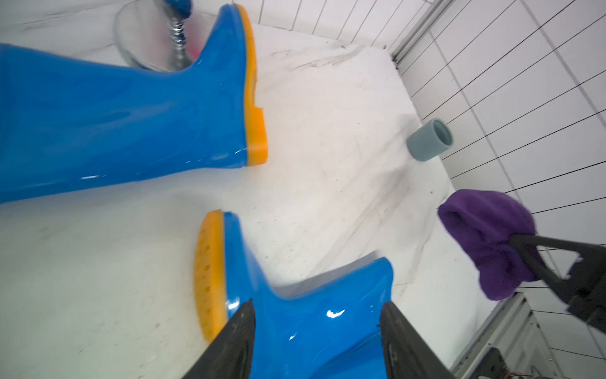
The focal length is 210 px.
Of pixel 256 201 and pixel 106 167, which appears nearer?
pixel 106 167

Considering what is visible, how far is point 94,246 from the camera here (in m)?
0.220

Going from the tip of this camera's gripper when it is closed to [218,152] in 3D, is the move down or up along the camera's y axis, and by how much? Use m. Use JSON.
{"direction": "up", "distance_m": 0.096}

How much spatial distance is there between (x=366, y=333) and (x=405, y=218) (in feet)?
0.793

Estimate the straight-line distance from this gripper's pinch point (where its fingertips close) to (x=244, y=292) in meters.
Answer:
0.136

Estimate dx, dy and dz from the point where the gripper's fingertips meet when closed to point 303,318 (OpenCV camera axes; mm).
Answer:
(-5, 95, 161)

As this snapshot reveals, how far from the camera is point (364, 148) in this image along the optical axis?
18.36 inches

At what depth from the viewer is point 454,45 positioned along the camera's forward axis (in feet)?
1.851

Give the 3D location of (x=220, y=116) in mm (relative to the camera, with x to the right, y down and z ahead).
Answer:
(-112, -89, 275)

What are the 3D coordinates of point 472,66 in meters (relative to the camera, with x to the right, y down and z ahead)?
(0.422, -0.295, 0.541)

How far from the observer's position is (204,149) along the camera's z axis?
0.267 meters

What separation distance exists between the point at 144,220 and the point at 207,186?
7.8cm

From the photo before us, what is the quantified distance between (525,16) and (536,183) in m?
0.338

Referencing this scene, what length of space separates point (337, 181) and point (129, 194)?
307 mm

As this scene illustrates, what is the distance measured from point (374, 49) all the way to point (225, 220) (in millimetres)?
661

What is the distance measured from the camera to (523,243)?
0.859ft

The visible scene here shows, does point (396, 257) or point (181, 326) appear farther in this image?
point (396, 257)

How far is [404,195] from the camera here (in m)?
0.478

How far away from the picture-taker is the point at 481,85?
0.533 meters

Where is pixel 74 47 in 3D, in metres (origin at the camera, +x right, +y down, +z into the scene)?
(-0.300, -0.171, 0.272)

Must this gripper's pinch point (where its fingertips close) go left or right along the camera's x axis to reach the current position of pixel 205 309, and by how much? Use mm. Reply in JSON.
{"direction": "left", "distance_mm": 95}

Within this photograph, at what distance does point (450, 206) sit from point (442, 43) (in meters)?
0.519

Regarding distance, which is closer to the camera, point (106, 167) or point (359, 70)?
point (106, 167)

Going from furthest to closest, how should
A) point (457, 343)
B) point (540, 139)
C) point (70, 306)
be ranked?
1. point (540, 139)
2. point (457, 343)
3. point (70, 306)

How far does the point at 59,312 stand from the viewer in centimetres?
19.5

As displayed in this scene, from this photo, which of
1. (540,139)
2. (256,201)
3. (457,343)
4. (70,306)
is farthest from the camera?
(540,139)

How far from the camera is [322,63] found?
499 mm
